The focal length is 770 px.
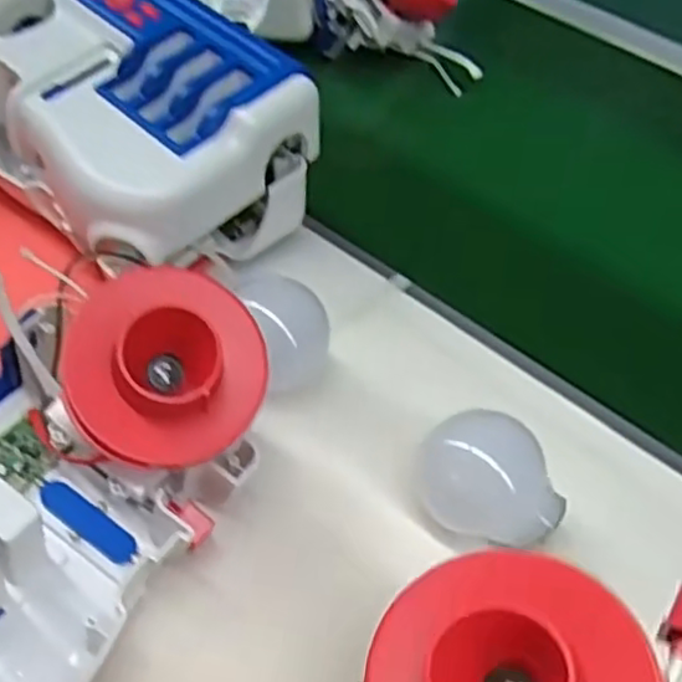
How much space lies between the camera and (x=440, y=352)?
472mm

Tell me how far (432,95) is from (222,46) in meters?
0.288

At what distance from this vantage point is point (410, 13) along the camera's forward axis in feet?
2.213

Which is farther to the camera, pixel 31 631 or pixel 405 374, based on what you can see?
pixel 405 374

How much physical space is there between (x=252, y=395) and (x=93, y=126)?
7.32 inches

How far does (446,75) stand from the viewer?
69.1 cm

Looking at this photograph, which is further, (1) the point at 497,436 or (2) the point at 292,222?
(2) the point at 292,222

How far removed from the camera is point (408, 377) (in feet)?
1.502

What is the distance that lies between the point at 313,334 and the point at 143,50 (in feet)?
0.618

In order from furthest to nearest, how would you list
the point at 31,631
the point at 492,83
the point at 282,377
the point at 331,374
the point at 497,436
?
the point at 492,83
the point at 331,374
the point at 282,377
the point at 497,436
the point at 31,631

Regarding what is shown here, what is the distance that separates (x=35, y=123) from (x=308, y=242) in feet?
0.573

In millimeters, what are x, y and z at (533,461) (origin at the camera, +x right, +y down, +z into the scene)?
(89, 57, 368)

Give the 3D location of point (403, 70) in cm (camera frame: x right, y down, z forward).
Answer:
(4.9, -22.3, 69.8)

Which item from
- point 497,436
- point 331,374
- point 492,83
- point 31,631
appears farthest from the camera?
point 492,83

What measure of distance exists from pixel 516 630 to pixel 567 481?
201 millimetres

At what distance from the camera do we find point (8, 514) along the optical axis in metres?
0.291

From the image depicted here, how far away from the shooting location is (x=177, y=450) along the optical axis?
327mm

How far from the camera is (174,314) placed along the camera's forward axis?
12.68 inches

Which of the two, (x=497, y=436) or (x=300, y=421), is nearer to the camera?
(x=497, y=436)

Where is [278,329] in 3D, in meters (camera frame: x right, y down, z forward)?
(-0.033, -0.005, 0.405)

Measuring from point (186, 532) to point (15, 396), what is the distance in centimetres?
12.9

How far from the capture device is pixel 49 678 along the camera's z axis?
298 millimetres

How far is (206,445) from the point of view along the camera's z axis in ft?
1.095
